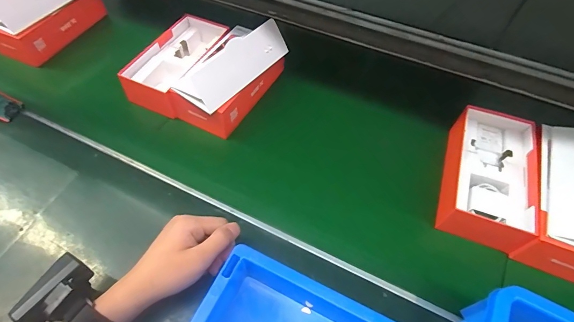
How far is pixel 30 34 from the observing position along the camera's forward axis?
21.19 inches

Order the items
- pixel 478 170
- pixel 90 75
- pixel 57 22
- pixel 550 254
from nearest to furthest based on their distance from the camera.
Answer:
pixel 550 254 < pixel 478 170 < pixel 57 22 < pixel 90 75

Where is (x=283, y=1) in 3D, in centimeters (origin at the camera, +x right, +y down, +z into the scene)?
(-0.8, -32.1, 69.0)

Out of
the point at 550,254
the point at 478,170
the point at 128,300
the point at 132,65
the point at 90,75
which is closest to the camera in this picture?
the point at 128,300

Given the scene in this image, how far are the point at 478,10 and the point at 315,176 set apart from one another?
3.175ft

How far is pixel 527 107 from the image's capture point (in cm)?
58.6

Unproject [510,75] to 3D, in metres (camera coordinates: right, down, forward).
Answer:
(0.390, -0.146, 0.606)

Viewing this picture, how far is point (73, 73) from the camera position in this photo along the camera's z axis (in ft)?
2.068

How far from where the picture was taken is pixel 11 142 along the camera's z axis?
454 millimetres

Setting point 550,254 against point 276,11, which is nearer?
point 550,254

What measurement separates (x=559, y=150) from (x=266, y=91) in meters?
0.403

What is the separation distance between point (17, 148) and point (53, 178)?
8.2cm

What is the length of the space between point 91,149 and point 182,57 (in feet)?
0.683

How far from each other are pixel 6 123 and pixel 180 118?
261mm

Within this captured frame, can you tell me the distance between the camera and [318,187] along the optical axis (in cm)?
47.8

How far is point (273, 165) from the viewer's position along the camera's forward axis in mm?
477

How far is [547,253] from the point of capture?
368mm

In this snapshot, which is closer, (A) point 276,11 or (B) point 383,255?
(B) point 383,255

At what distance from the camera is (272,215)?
468mm

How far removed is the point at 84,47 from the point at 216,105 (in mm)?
382

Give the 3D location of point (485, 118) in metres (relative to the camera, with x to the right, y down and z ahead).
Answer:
(0.276, -0.058, 0.479)

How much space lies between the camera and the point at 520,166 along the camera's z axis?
435 millimetres
